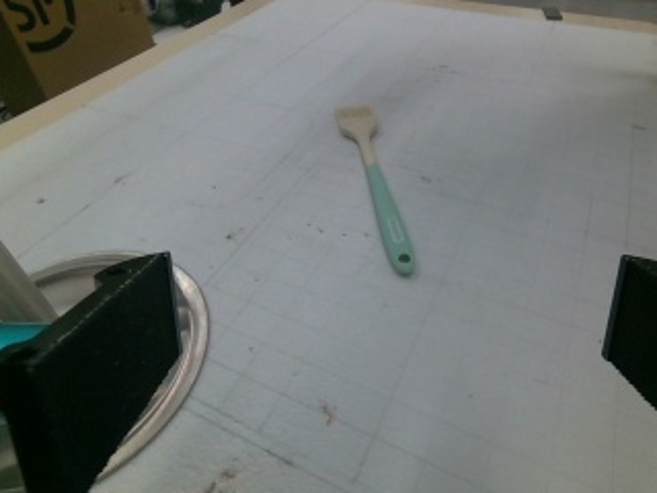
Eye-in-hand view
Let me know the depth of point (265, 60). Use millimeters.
494
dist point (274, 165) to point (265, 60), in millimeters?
206
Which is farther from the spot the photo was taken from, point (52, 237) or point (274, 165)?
point (274, 165)
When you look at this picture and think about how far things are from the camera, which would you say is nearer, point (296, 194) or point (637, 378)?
point (637, 378)
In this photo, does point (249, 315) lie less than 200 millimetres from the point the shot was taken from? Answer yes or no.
No
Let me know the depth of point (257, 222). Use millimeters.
301
